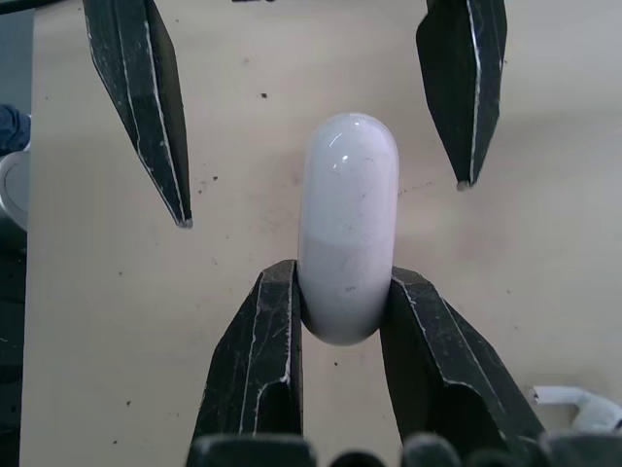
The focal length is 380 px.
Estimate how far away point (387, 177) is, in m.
0.078
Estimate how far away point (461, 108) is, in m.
0.100
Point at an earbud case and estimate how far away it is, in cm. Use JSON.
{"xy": [348, 215], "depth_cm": 7.5}
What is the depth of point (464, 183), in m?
0.101
